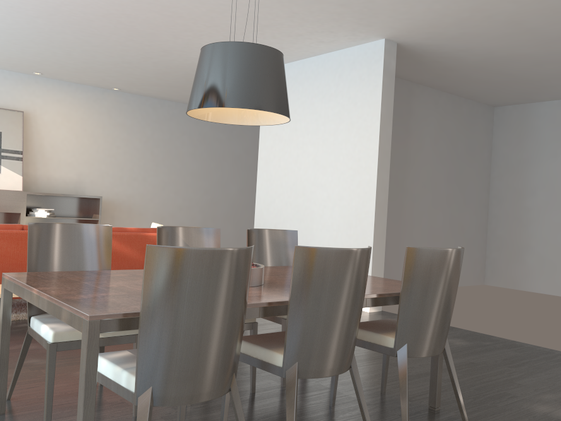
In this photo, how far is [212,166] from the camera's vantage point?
1178 cm

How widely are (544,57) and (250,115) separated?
508 cm

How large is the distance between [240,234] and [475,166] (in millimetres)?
5143

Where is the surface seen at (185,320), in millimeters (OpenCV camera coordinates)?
(-335, 388, 1972)

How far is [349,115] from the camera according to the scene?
682cm

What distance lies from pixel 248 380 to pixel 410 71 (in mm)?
5588

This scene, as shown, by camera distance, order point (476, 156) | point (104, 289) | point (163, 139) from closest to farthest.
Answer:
point (104, 289)
point (476, 156)
point (163, 139)

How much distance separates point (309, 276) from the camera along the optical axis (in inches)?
94.3

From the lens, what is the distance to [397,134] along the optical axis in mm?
8310

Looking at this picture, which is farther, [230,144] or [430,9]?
[230,144]

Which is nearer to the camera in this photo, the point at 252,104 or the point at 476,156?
the point at 252,104

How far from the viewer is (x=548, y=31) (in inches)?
234

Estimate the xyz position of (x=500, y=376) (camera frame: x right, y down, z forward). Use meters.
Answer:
(1.60, 1.20, 4.12)

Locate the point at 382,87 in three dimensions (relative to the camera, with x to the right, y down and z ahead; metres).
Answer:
(1.16, -1.41, 6.45)

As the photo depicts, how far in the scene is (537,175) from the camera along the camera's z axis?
9.38m

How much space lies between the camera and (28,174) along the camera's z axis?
9391 mm

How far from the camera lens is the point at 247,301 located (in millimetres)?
2419

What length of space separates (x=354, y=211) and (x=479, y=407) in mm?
3503

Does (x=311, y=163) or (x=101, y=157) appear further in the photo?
(x=101, y=157)

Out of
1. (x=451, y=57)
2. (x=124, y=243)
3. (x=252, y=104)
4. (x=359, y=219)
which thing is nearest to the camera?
(x=252, y=104)

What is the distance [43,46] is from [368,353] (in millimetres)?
5992

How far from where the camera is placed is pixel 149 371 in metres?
1.98

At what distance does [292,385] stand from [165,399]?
2.06ft
